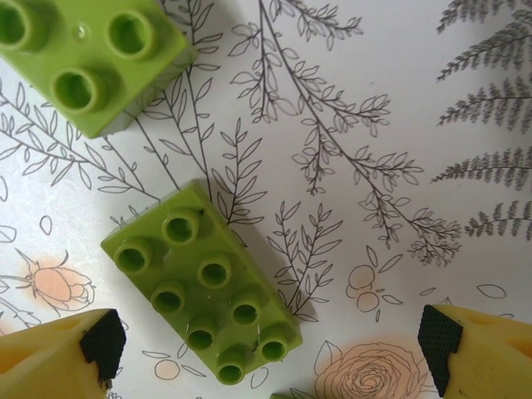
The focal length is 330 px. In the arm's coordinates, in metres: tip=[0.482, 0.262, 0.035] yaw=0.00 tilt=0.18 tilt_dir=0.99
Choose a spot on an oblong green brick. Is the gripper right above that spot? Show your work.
Oblong green brick: at (204, 291)
Going straight down, the gripper lands at: (269, 308)
Error right in the image ≈ -0.019 m
Error up in the image ≈ 0.008 m
Image right, in the arm's axes = (cos(yaw), sin(yaw)) = (cos(0.00), sin(0.00)) = (1.000, 0.000)
Image up, in the arm's axes = (-sin(yaw), cos(yaw)) = (0.000, 1.000)
Move = error right * image right + error up * image up = -0.019 * (1.000, 0.000) + 0.008 * (0.000, 1.000) = (-0.019, 0.008) m
Goal = tip + move = (0.482, 0.262) + (-0.019, 0.008) = (0.463, 0.270) m
Distance to move = sqrt((-0.019)^2 + 0.008^2) = 0.021 m
Lined up (within 0.02 m)? 0.021 >= 0.02, so no
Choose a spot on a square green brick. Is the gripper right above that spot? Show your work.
Square green brick: at (87, 54)
Going straight down, the gripper lands at: (269, 308)
Error right in the image ≈ -0.038 m
Error up in the image ≈ 0.071 m
Image right, in the arm's axes = (cos(yaw), sin(yaw)) = (cos(0.00), sin(0.00)) = (1.000, 0.000)
Image up, in the arm's axes = (-sin(yaw), cos(yaw)) = (0.000, 1.000)
Move = error right * image right + error up * image up = -0.038 * (1.000, 0.000) + 0.071 * (0.000, 1.000) = (-0.038, 0.071) m
Goal = tip + move = (0.482, 0.262) + (-0.038, 0.071) = (0.444, 0.333) m
Distance to move = sqrt((-0.038)^2 + 0.071^2) = 0.081 m
Lined up (within 0.02 m)? 0.081 >= 0.02, so no
